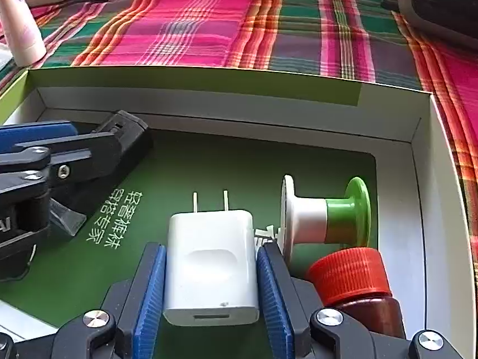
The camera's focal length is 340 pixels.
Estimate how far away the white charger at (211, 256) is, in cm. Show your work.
True size ≈ 4.2 cm
Edge pixels: (211, 211), (211, 326)
Size in pixels = 326 - 211 = 115 px
Depth = focal length * true size / size in pixels = 340 * 4.2 / 115 = 12.4 cm
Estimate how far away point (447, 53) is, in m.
0.227
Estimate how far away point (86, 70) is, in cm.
18.9
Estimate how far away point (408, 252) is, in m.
0.127
